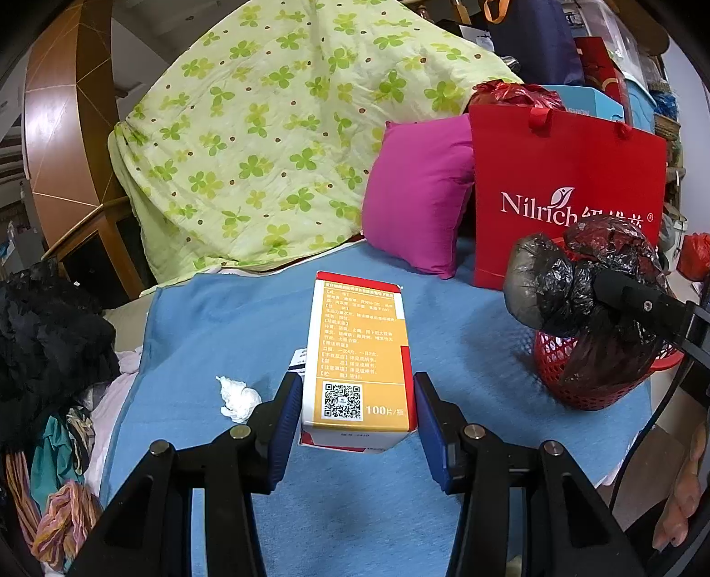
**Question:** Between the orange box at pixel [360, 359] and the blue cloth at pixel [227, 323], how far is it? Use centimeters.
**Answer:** 57.0 centimeters

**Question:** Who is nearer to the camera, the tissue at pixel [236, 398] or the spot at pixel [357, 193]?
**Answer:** the tissue at pixel [236, 398]

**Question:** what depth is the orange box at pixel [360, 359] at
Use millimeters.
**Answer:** 113 millimeters

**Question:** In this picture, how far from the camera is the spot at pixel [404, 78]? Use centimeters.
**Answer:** 60.1 centimeters

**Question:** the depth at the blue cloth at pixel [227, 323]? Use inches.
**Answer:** 23.5 inches

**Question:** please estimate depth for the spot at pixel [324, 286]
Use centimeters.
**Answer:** 13.5 centimeters

